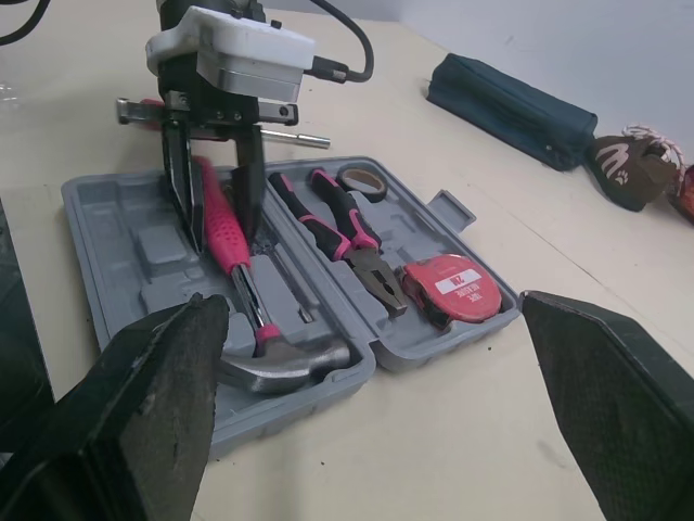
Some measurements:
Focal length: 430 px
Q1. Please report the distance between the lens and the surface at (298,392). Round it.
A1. 20 centimeters

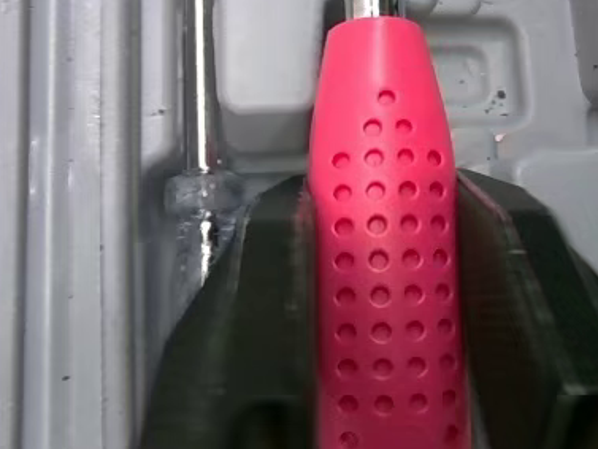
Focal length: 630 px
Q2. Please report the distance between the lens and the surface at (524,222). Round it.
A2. 7 centimeters

